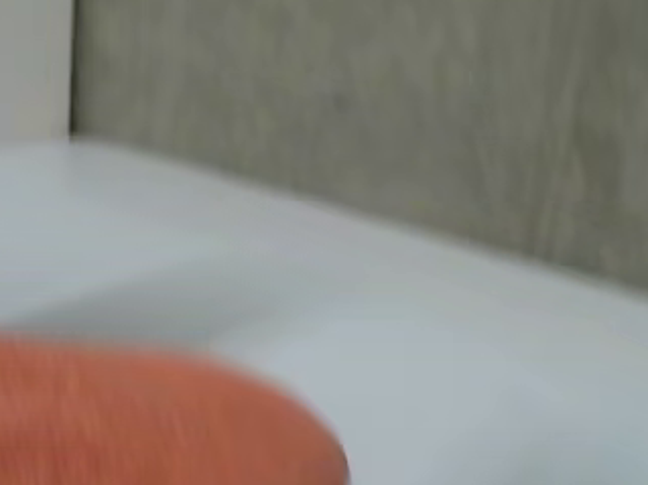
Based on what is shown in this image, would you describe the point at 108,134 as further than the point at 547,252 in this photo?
Yes

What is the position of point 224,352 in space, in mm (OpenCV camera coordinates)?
(-55, 61, 458)

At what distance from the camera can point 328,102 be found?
74.6 cm

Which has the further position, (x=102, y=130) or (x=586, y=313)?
(x=102, y=130)

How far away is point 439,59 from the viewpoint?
26.55 inches

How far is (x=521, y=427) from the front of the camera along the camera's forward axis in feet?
1.357

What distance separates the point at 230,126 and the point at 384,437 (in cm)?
49.2

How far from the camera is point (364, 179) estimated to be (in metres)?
0.743

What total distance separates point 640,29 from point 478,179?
0.179 metres

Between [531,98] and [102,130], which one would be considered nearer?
[531,98]

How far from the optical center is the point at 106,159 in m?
0.857

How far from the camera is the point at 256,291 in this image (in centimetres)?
54.8

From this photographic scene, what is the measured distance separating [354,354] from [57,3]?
1.982 feet

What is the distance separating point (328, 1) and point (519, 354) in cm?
38.6

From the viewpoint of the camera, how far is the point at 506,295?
1.936 ft

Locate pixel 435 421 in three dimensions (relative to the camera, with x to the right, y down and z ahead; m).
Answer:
(0.056, 0.089, 0.411)

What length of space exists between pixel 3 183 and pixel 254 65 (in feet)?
0.855

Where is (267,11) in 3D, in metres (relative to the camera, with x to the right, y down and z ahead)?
(-0.055, -0.225, 0.762)

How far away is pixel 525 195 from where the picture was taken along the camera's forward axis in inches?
26.03

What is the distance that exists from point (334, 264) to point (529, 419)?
0.227 metres

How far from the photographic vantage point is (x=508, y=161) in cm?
66.2
